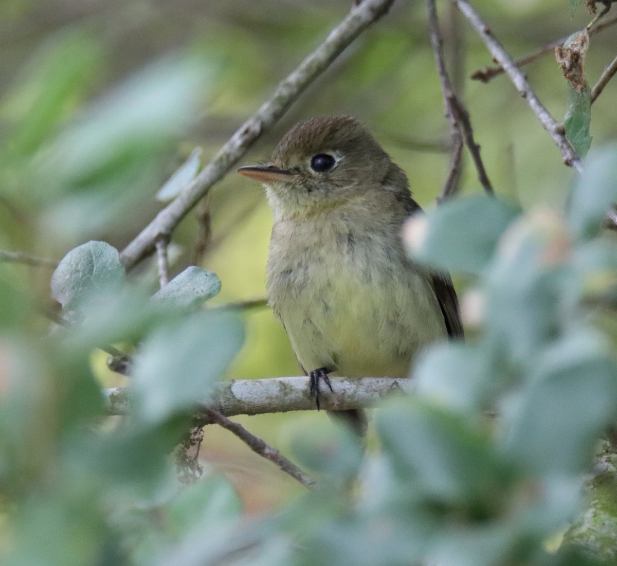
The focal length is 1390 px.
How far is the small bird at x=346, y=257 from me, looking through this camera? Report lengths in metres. It's 0.302 metres away.
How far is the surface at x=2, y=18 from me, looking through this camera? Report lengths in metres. It's 0.432 metres away.
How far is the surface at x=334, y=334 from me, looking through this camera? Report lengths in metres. It's 0.306 metres away.
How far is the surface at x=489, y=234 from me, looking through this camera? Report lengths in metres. It's 0.154 metres away.
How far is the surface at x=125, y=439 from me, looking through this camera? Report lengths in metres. It's 0.149 metres away.
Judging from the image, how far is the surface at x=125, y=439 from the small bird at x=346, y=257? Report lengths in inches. Best guess: 6.2 inches.
